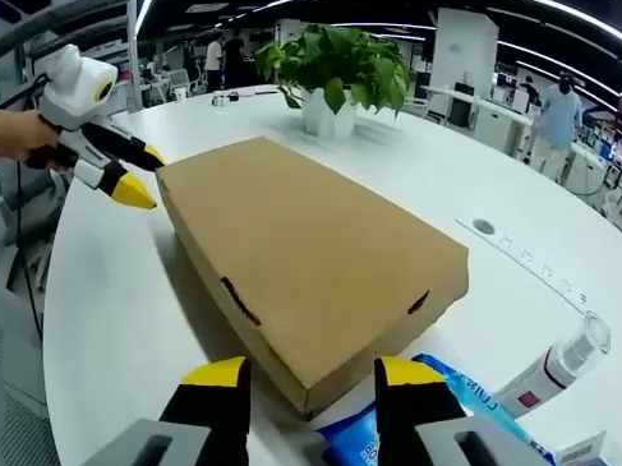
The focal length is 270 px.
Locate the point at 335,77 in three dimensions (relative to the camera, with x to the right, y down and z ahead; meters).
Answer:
(0.052, -0.339, 0.513)

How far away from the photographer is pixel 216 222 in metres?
0.18

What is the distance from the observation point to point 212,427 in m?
0.06

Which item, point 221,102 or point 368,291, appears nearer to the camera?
point 368,291

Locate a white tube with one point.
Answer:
(553, 368)

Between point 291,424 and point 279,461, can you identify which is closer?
point 279,461

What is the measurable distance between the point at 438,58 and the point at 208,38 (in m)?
5.26

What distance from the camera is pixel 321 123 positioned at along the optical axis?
620 millimetres

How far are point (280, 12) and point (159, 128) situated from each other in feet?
21.04

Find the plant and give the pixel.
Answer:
(336, 69)

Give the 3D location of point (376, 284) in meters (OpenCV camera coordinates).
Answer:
(0.035, 0.027, 0.139)

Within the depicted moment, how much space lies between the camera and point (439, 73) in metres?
4.26

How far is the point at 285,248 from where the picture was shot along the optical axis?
6.44 inches

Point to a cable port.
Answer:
(485, 227)

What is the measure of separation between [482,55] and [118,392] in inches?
236.87

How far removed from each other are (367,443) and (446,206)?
1.266ft

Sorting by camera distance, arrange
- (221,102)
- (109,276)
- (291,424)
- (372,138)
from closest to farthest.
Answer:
(291,424) < (109,276) < (372,138) < (221,102)

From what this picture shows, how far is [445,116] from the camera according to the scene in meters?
3.65

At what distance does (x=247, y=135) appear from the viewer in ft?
2.13

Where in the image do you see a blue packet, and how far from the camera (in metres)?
(360, 452), 0.109 metres

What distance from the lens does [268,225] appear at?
0.18m
